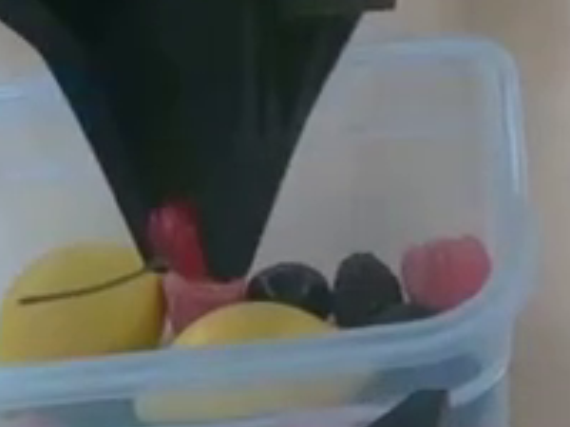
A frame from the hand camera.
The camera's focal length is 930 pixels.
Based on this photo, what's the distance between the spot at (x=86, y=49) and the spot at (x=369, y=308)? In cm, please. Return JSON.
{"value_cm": 10.4}
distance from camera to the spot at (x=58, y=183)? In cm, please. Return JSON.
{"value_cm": 30.3}
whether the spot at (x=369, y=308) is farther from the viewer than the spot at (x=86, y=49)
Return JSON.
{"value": true}
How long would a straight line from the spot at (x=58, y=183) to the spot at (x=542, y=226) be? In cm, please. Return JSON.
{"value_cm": 15.2}
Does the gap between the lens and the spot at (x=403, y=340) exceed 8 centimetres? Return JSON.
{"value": true}
